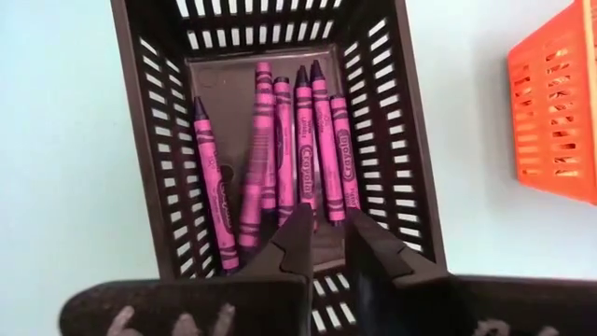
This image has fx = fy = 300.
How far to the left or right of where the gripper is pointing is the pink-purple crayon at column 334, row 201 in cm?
0.6 centimeters to the right
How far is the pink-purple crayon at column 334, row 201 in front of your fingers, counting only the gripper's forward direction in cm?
approximately 4.3 centimeters
